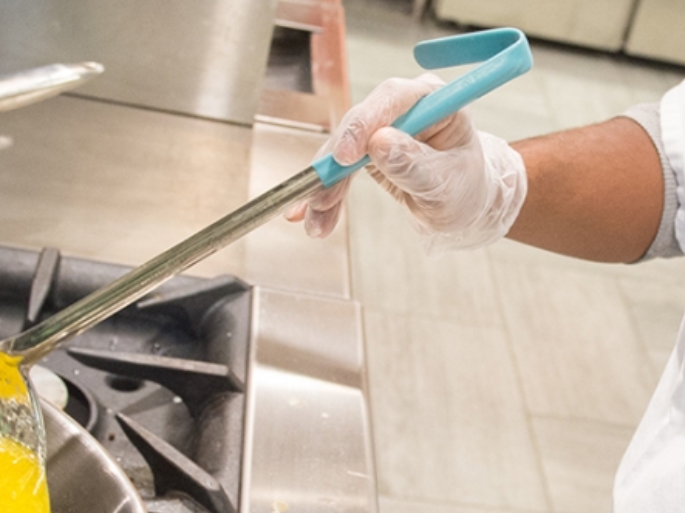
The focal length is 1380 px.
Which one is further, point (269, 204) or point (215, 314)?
point (215, 314)

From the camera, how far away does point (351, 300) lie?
136 cm

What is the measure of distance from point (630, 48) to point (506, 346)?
1952mm

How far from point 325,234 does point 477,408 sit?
169cm

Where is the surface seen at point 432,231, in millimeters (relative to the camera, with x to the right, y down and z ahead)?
(80, -22, 1207)

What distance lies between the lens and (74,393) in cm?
114

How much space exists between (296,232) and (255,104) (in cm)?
24

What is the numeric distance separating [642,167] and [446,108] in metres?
0.31

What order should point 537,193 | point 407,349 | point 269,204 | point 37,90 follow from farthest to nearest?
point 407,349
point 37,90
point 537,193
point 269,204

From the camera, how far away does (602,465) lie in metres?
2.75

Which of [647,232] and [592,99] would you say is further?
[592,99]

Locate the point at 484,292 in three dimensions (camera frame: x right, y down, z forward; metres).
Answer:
(0.34, 0.09, 3.24)

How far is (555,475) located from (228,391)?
164cm

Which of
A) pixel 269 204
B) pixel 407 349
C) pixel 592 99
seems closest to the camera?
pixel 269 204

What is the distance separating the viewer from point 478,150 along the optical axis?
1.15 meters

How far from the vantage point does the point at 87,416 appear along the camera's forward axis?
44.3 inches

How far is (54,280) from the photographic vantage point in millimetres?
1254

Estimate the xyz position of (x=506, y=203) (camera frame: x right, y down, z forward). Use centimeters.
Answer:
(15, -5, 121)

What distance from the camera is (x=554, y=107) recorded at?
13.8ft

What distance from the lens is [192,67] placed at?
1.63m

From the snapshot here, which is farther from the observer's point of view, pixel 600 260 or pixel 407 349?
pixel 407 349

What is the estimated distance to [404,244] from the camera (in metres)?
3.37

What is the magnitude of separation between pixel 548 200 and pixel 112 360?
1.32 ft
